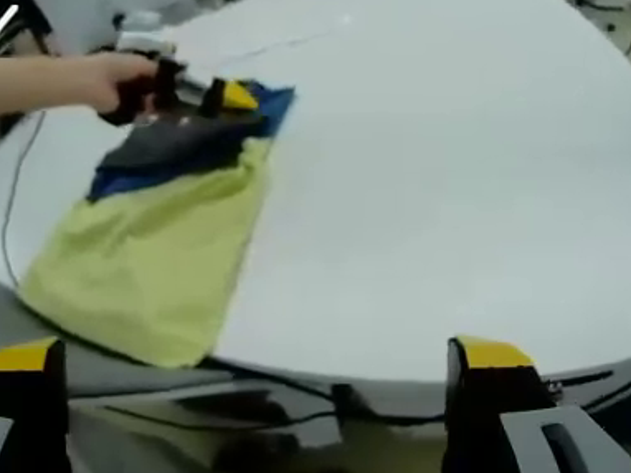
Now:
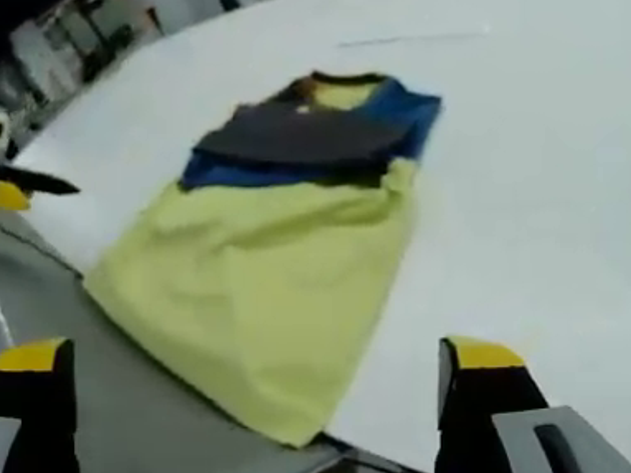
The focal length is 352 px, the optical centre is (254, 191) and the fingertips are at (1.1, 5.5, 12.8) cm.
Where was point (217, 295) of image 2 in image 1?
[121, 273]
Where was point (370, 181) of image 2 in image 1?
[231, 162]
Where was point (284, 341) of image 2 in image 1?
[172, 292]
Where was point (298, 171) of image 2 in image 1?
[177, 167]
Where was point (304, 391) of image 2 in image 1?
[190, 325]
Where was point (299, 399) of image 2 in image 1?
[186, 332]
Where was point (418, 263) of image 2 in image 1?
[271, 215]
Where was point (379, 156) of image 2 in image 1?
[236, 141]
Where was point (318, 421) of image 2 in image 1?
[203, 346]
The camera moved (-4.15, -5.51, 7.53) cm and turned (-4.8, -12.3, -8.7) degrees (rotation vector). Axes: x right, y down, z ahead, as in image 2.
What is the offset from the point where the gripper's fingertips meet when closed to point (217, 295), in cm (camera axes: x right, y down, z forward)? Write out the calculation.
Match in image 1: (121, 273)
Lens distortion: small
With the camera's turn undone = (121, 273) rotated by (4.8, 12.3, 8.7) degrees = (195, 225)
Shift in y = 225 − 295 = -70 px
Pixels from centre = 225 − 191 = 34 px
Depth = (focal length × move down − pixels from centre × move ahead) / shift = (352 × (-5.51) − 34 × 7.53) / (-70) = (-1939.52 − 256.02) / (-70) = -2195.54 / (-70) = 31.4 cm
Right of the camera ≈ -3.5 cm
Down from the camera ≈ 9.6 cm
Offset = (right, down, depth) − fingertips = (-3.5, 9.6, 31.4) − (1.1, 5.5, 12.8) = (-4.6, 4.1, 18.6) cm
Between the fingers? no
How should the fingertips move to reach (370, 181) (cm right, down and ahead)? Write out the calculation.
Match in image 1: (231, 162)
Lens distortion: too large to triangulate
Estimated depth ≈ 32.7 cm
Right of the camera ≈ 11.2 cm
Down from the camera ≈ -1.0 cm
Offset = (right, down, depth) − fingertips = (11.2, -1.0, 32.7) − (1.1, 5.5, 12.8) = (10.1, -6.5, 19.9) cm
Between the fingers? no
